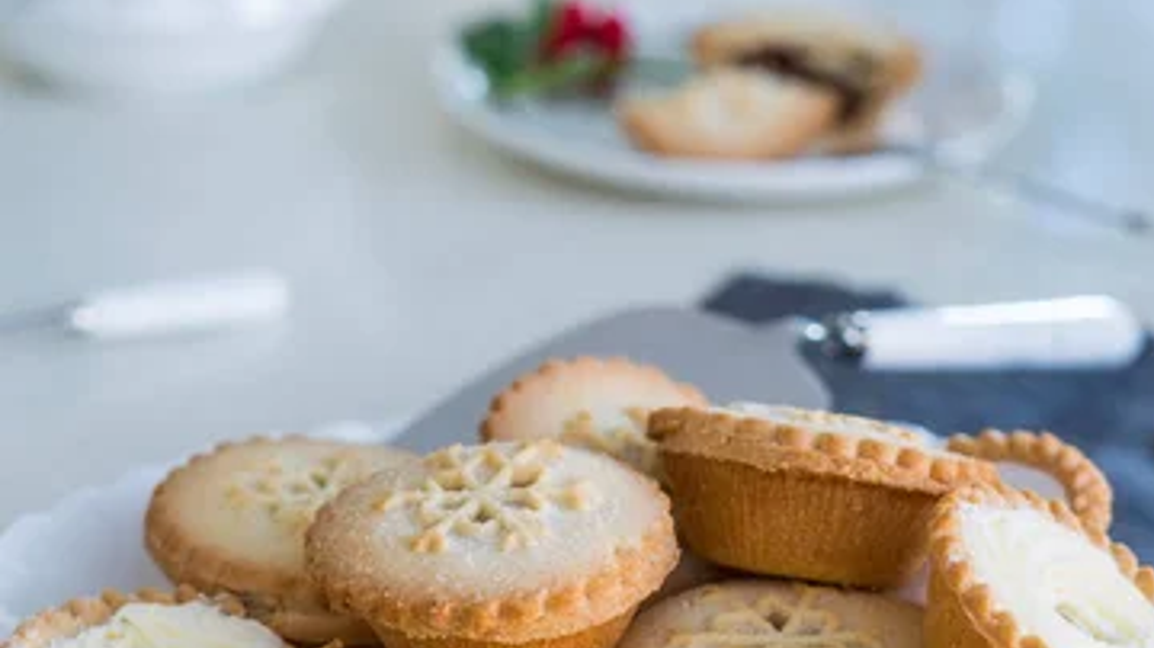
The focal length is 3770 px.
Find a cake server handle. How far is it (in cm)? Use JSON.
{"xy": [982, 335], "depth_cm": 92.3}
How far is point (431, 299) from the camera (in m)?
1.008
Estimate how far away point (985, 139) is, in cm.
109.9
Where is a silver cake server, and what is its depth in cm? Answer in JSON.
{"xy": [838, 335], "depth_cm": 91.4}
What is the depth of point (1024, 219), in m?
1.072
